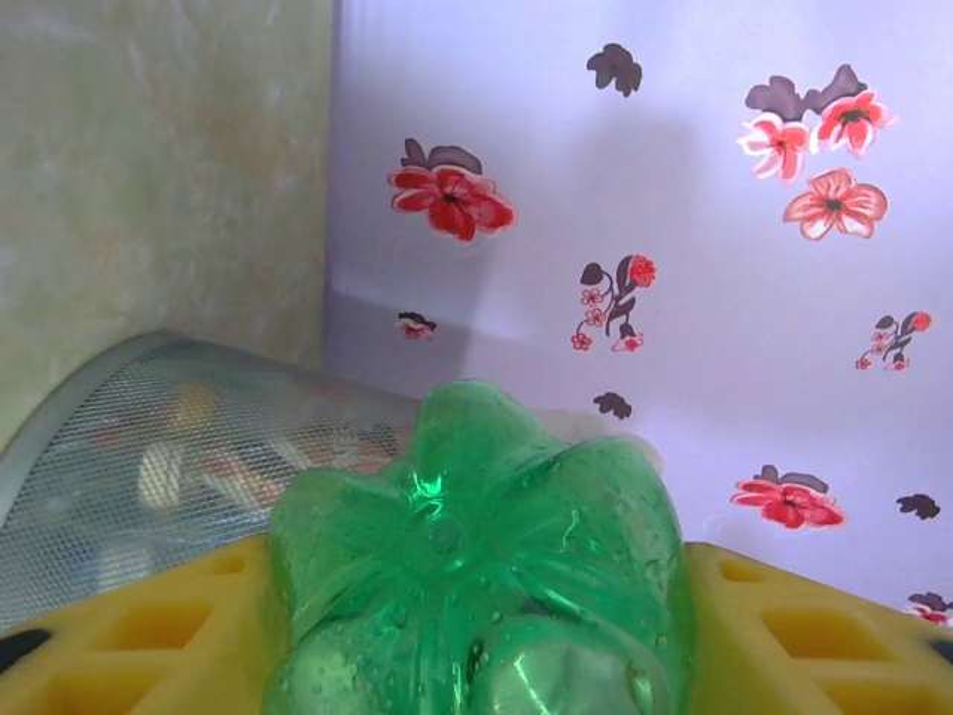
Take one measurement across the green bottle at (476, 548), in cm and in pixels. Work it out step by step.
Actual span ≈ 6.0 cm
Edges: (270, 548), (681, 548)
Span in the image = 681 − 270 = 411 px
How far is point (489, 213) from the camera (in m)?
0.534
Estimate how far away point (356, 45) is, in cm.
47.3
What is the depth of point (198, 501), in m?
0.298
